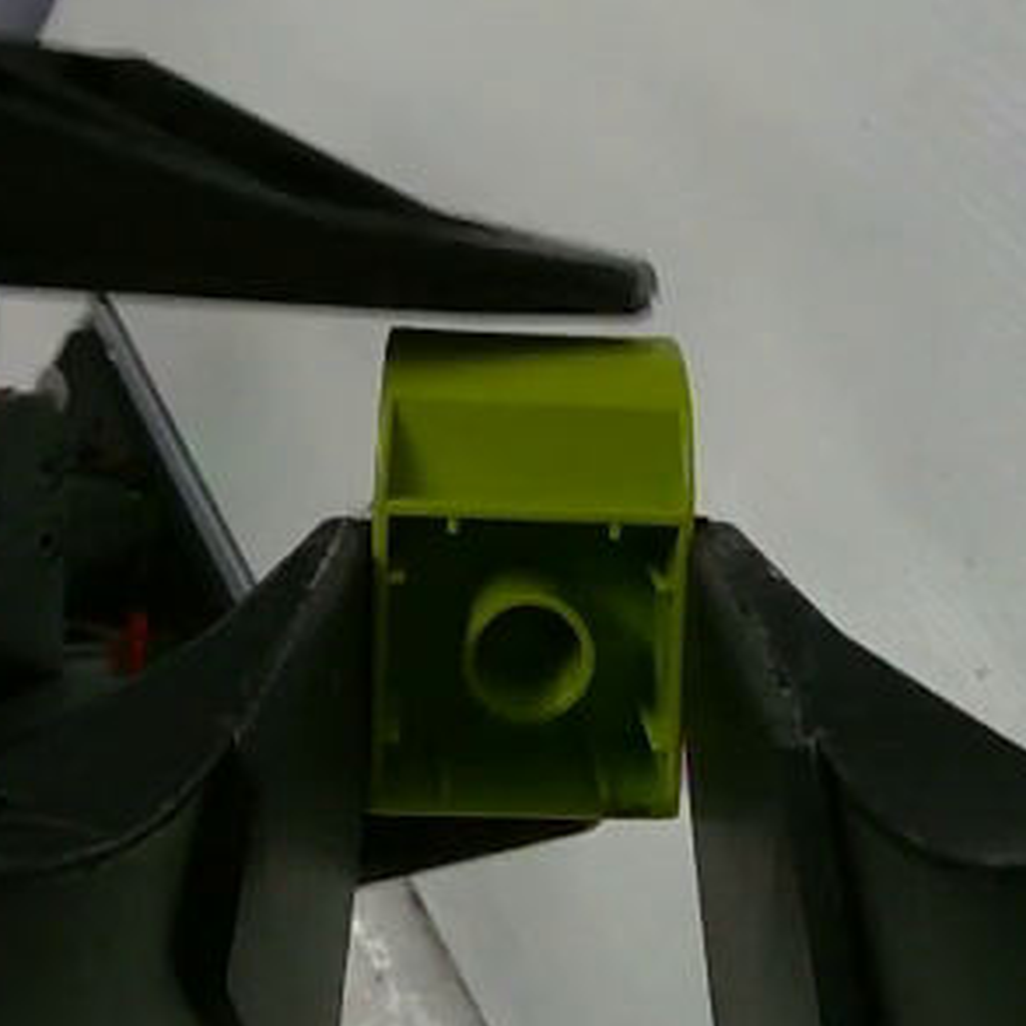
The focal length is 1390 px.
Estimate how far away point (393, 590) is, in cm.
13.6
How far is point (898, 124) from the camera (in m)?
0.342
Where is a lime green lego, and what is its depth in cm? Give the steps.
Position in the image: (534, 456)
Opposite edges: (520, 815), (540, 336)
Size in the image = sqrt((540 - 520)^2 + (815 - 336)^2) = 479 px
Real size: about 4.8 cm
Distance = focal length * real size / size in the image = 1390 * 4.8 / 479 = 13.9 cm
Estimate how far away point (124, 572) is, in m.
0.526
